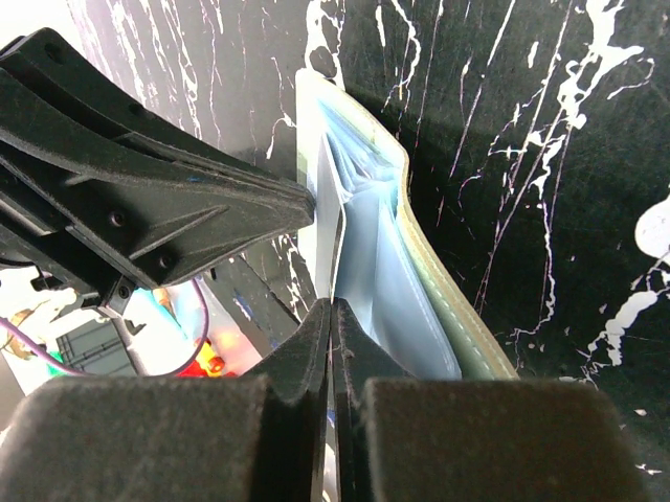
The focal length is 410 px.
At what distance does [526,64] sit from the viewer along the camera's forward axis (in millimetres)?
97

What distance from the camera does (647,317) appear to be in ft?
0.321

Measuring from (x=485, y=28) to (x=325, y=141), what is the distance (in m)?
0.065

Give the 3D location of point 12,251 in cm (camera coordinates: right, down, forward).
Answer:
(-13.9, -0.2, 17.4)

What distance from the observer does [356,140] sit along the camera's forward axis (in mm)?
143

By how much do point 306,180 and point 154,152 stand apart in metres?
0.067

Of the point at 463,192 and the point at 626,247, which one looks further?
the point at 463,192

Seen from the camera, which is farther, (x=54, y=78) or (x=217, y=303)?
(x=217, y=303)

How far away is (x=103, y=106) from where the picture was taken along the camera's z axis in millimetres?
153

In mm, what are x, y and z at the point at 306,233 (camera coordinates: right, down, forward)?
(-16, -12, 225)

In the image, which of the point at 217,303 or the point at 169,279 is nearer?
the point at 169,279

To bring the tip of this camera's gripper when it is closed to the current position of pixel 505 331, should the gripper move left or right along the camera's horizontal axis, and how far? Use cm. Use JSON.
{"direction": "right", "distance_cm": 5.8}

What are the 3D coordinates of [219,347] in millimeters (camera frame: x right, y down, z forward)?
(-181, 145, 640)

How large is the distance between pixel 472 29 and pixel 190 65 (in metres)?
0.220

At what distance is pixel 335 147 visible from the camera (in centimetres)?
14.4

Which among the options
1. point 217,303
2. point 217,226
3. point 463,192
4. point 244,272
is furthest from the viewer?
point 217,303

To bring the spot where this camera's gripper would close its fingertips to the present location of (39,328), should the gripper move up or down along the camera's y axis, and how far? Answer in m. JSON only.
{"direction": "down", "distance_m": 0.216}

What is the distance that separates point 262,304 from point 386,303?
0.248 metres

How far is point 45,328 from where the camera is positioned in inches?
51.69

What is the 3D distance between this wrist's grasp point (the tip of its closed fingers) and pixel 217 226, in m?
0.067

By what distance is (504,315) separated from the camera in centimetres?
13.5

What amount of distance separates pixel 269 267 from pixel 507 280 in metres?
0.200

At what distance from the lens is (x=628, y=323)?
10.2 cm

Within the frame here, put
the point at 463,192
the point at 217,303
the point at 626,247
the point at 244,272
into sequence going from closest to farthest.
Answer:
the point at 626,247 < the point at 463,192 < the point at 244,272 < the point at 217,303

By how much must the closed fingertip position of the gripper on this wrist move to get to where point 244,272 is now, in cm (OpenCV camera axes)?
(-8.0, -0.4, 22.0)

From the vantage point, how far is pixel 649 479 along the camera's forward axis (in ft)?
0.378

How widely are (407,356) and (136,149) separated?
12.7 centimetres
